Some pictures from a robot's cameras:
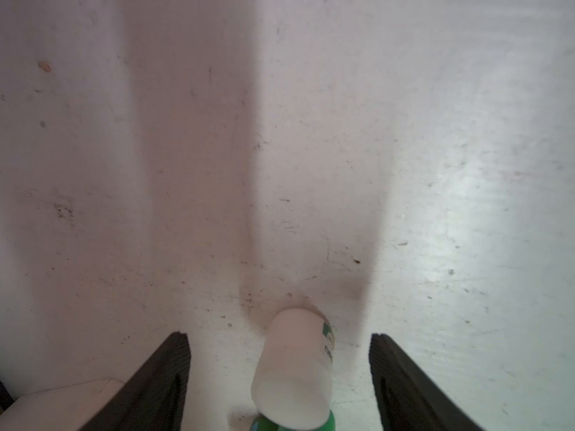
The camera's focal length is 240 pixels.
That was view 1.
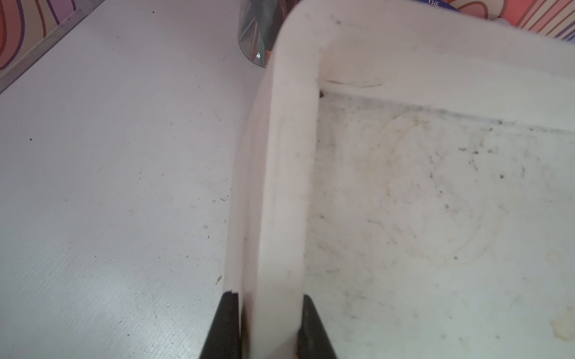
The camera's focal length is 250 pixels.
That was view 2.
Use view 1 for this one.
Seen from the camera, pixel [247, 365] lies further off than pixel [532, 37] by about eight centimetres.
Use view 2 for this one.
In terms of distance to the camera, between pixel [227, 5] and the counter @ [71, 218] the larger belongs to pixel [227, 5].
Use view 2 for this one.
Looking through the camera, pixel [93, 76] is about thirty centimetres away.
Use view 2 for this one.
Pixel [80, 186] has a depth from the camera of twenty-nine centimetres.
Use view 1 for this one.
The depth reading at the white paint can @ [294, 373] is nine centimetres.
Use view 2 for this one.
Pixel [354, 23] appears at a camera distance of seven centimetres.
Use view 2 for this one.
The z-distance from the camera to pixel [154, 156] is thirty-one centimetres.
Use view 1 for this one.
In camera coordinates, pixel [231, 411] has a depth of seventeen centimetres.
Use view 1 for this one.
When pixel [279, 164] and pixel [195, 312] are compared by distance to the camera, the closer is pixel [279, 164].
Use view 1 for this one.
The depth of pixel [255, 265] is twelve centimetres.
